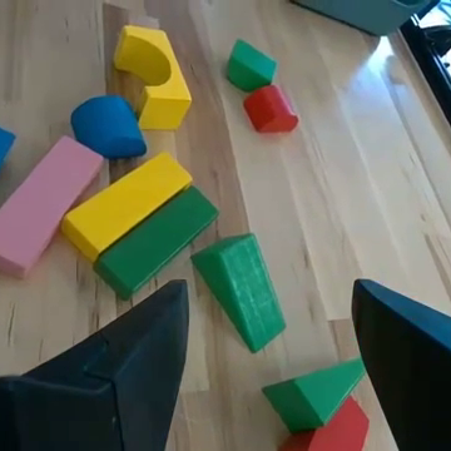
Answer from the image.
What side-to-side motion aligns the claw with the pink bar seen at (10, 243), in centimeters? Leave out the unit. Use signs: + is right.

-11.0

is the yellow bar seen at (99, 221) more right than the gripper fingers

No.

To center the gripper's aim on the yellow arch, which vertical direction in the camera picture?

up

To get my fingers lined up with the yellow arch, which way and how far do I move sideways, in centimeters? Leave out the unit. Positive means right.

-7.1

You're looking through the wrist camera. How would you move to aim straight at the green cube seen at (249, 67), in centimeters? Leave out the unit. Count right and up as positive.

-0.1, 6.0

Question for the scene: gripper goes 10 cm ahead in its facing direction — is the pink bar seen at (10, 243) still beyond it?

No.

